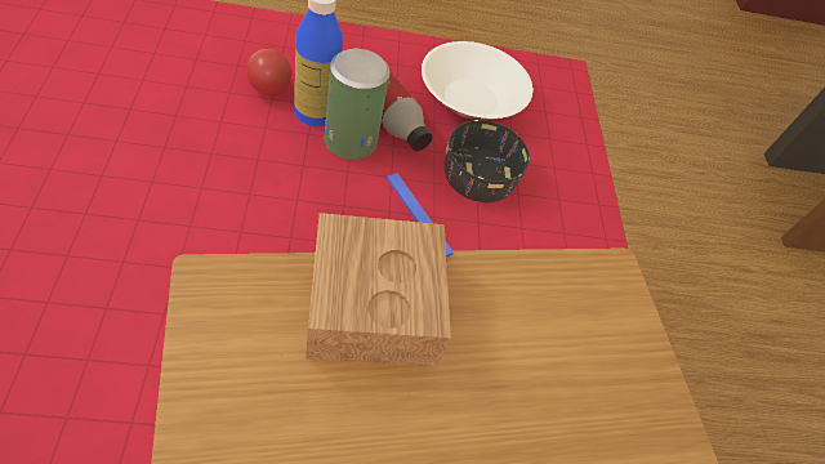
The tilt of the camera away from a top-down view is 37°.
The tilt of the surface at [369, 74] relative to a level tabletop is 0°.
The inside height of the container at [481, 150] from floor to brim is 4 cm.
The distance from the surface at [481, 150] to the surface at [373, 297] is 31 cm.
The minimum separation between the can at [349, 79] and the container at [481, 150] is 8 cm.
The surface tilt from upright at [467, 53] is 44°.
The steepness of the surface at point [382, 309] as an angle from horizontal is 0°.
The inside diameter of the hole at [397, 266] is 4 cm.
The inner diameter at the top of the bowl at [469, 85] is 15 cm.
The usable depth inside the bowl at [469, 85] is 4 cm.
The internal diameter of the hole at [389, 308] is 4 cm.
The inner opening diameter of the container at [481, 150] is 10 cm.
